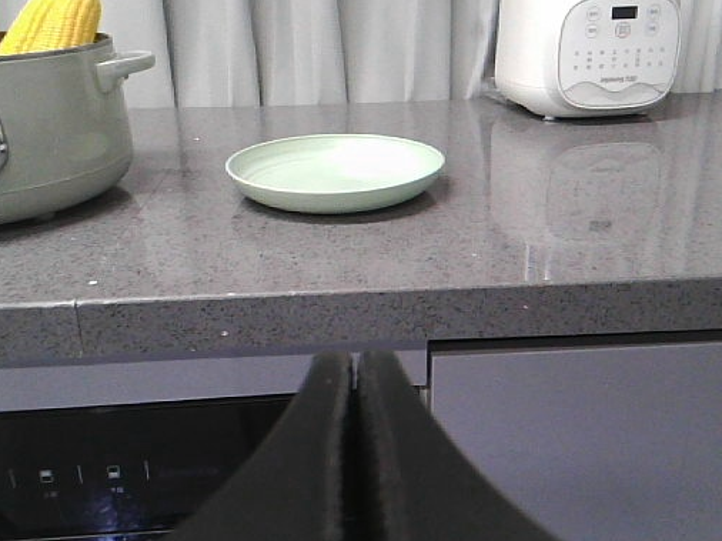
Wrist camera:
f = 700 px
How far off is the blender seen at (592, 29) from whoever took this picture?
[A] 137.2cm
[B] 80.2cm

[B]

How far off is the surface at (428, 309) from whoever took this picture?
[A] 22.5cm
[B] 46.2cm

[B]

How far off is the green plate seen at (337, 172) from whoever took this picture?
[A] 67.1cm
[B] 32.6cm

[A]

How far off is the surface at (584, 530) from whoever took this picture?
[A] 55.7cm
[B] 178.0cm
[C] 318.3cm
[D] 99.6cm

[A]

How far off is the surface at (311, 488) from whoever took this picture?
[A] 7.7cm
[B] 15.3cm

[A]

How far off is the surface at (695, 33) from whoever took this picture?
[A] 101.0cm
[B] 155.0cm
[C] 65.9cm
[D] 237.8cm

[A]

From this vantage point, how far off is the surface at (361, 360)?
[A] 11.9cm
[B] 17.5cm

[A]

